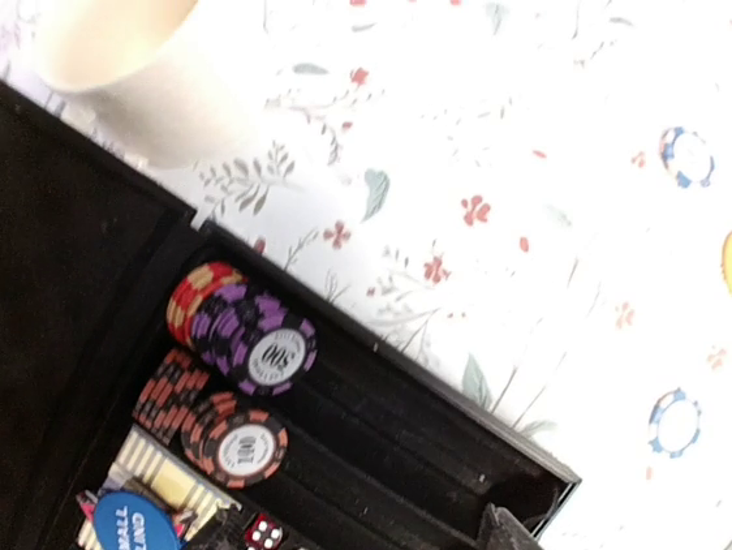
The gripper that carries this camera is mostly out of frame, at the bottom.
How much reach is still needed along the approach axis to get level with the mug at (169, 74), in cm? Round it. 10 cm
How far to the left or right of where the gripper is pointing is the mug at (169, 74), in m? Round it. left: 0.07 m
